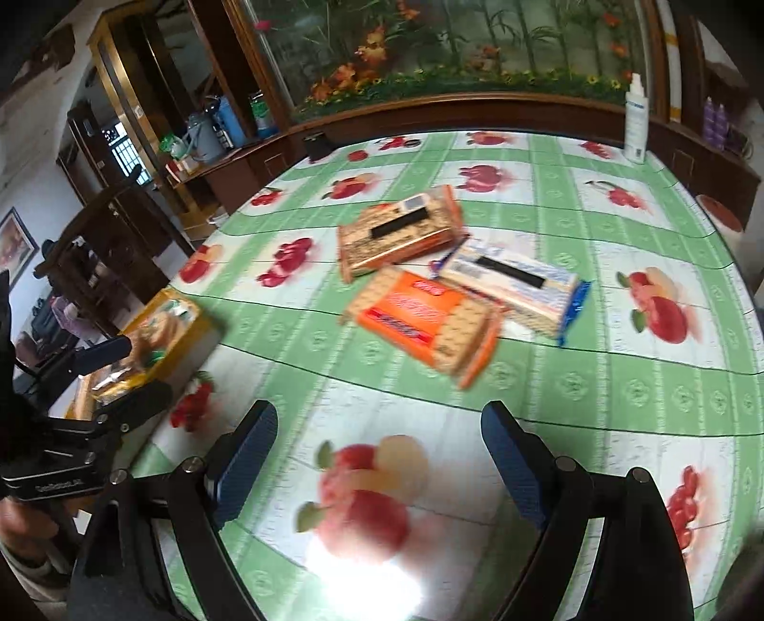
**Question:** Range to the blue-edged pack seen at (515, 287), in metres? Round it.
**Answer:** 0.20

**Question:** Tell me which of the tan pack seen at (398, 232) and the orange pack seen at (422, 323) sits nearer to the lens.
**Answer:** orange pack

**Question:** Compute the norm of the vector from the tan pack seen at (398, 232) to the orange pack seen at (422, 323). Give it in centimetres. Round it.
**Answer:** 10

